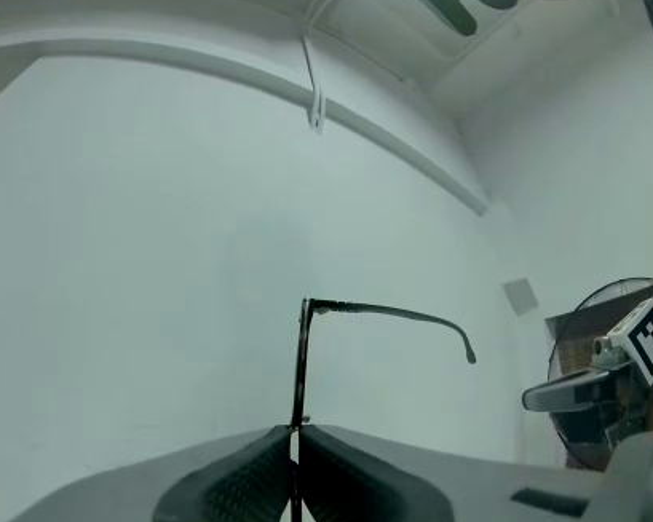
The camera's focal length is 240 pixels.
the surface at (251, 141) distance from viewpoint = 645 mm
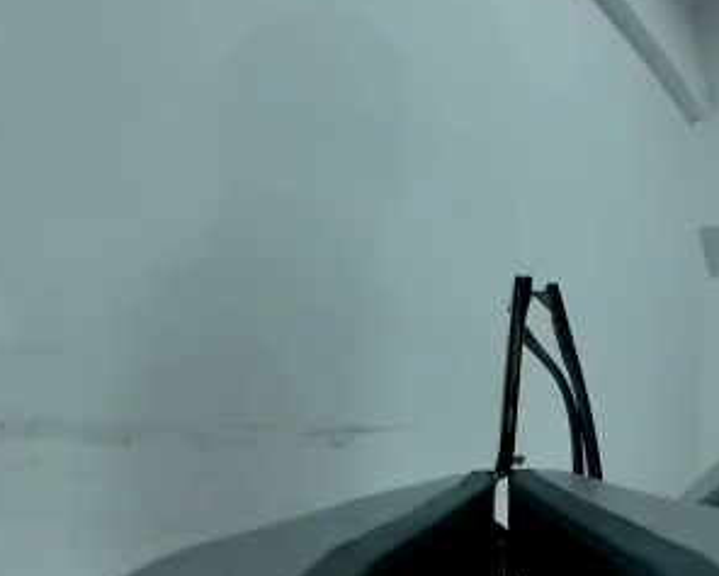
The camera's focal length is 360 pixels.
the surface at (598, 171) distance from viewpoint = 665 mm
